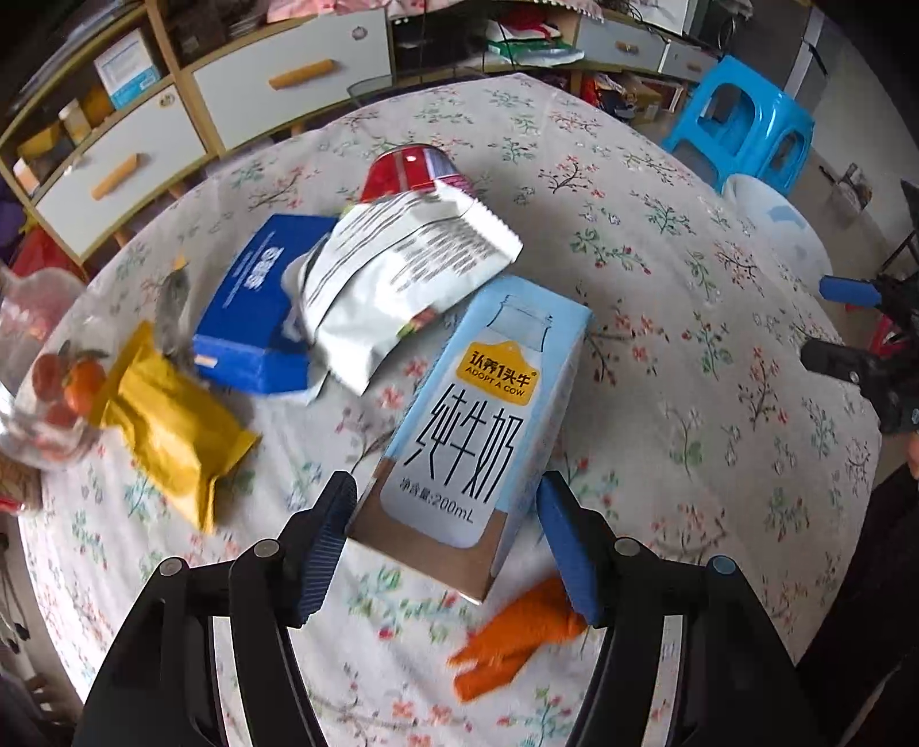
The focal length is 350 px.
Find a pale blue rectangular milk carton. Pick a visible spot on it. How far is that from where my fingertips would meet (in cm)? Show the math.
Where the fingertips would meet: at (448, 476), depth ≈ 13.1 cm
Pale blue rectangular milk carton: at (477, 426), depth ≈ 10.4 cm
Forward = object depth − fingertip depth = 10.4 − 13.1 = -2.7 cm
Right of the fingertips ≈ 0.9 cm
Down from the fingertips ≈ -2.3 cm
Total distance = √(forward² + right² + down²) = √((-2.7)² + 0.9² + (-2.3)²) = 3.7 cm
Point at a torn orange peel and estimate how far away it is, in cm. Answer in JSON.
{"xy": [517, 638], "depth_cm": 10.1}
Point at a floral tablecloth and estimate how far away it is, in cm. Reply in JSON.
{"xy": [690, 403], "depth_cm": 15.1}
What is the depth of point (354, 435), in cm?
14.5
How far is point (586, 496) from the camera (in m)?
0.136
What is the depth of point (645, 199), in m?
0.210
